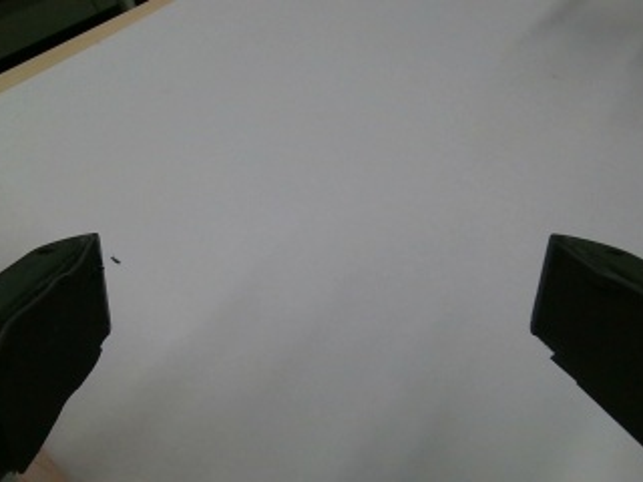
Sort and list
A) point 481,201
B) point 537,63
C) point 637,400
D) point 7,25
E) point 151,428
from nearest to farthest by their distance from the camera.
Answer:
point 637,400 → point 151,428 → point 481,201 → point 537,63 → point 7,25

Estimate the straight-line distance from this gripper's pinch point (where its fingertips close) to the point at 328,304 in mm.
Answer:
81

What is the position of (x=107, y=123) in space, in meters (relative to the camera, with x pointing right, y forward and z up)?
(-0.157, 0.307, 0.086)

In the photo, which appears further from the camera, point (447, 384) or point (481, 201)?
point (481, 201)

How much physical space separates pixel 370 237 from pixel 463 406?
0.286 feet

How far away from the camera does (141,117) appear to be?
12.12 inches

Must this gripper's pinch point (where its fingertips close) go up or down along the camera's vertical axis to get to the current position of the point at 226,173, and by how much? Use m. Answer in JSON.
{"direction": "up", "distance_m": 0.048}

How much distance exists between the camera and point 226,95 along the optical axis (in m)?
0.317

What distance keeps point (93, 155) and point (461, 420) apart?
0.267m

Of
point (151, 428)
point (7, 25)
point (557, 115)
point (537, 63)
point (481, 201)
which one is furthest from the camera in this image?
point (7, 25)

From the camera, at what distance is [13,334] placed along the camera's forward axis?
0.058 m

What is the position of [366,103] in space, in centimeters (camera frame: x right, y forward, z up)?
(3.0, 29.4, 9.2)

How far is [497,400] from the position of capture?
0.529 ft

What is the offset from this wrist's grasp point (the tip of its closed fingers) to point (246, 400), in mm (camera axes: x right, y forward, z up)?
(-30, 52, -54)

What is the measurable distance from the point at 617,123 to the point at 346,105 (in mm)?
157

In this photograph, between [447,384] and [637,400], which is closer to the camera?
[637,400]

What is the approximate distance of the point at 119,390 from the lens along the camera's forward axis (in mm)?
171

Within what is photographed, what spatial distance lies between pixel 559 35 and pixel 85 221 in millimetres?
353

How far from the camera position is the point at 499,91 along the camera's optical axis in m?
0.291

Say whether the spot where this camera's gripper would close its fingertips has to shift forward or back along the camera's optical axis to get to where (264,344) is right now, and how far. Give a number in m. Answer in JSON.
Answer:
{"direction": "forward", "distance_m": 0.068}

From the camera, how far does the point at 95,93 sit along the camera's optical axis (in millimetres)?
338

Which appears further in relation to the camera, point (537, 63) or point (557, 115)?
point (537, 63)

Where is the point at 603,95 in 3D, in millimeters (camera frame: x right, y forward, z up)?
(172, 279, 89)

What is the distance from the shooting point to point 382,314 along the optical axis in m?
0.188

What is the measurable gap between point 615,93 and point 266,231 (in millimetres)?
232

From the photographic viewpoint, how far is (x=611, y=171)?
0.771ft

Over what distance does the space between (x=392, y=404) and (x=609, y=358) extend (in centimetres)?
9.7
